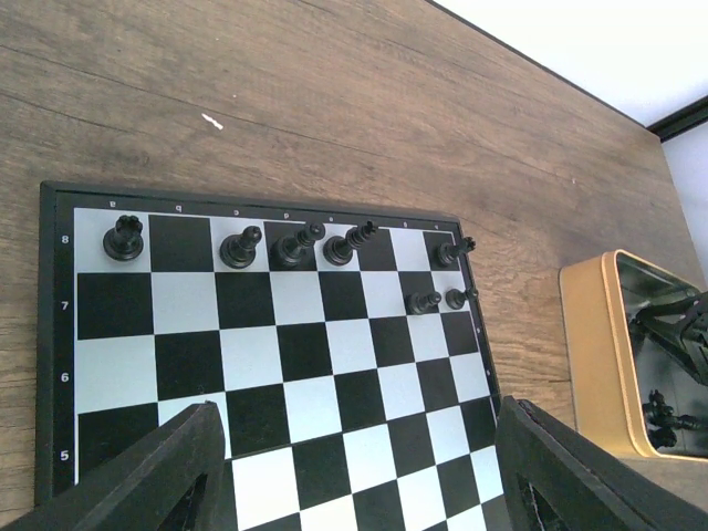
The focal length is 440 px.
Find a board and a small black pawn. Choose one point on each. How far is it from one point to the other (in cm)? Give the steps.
Board: at (357, 403), depth ≈ 25.6 cm
Small black pawn: at (340, 248), depth ≈ 26.8 cm
Gap in the image plane ≈ 9.3 cm
Depth gap = 26.8 - 25.6 = 1.2 cm
Distance = √(gap in the image plane² + depth gap²) = √(9.3² + 1.2²) = 9.4 cm
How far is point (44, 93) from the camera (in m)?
0.231
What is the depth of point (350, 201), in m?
0.322
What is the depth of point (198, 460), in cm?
8.1
